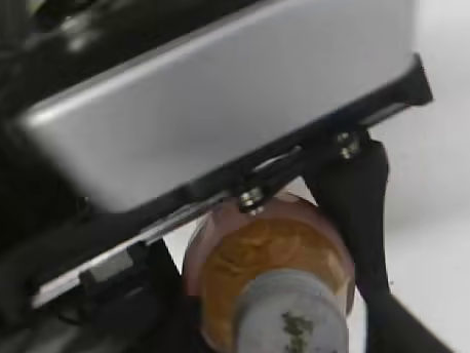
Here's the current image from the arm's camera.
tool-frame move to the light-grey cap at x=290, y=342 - 0.0 in right, then 0.1 in down, then 0.0 in forward
